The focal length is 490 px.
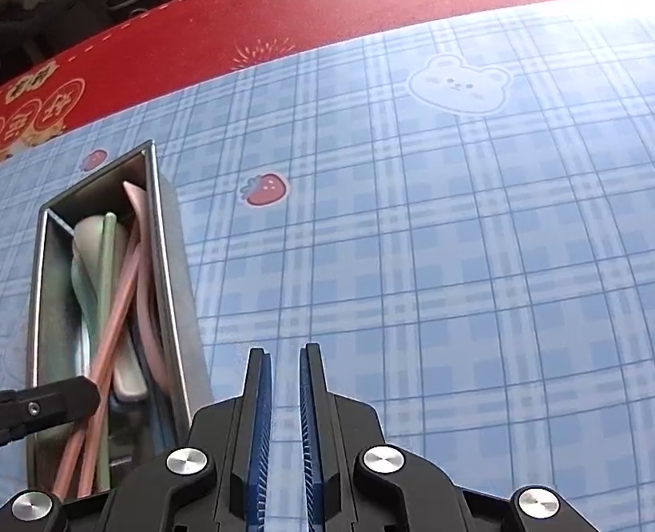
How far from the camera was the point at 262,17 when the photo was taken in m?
0.41

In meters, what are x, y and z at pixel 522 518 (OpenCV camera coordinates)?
(0.031, 0.039, 0.066)

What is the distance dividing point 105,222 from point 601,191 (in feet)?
0.89

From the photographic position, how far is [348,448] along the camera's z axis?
8.6cm

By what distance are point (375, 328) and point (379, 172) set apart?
0.09m

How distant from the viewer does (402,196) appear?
0.836 feet

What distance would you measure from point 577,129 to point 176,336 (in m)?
0.23

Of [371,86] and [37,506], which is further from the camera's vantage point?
[371,86]

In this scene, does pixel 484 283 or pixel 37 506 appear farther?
pixel 484 283

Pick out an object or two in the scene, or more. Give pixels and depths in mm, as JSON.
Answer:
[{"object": "long steel utensil tray", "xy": [182, 310], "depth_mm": 227}, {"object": "worktop", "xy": [569, 278], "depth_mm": 203}]

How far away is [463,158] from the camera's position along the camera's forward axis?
0.26 meters

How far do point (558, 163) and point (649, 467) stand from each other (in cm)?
15.5

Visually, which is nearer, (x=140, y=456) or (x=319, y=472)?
(x=319, y=472)

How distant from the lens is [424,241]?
0.777 feet

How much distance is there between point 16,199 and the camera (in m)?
0.39

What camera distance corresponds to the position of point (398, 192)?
25.7 centimetres

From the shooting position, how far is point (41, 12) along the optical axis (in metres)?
0.90

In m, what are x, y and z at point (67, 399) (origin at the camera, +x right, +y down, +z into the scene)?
(-0.108, 0.057, 0.182)
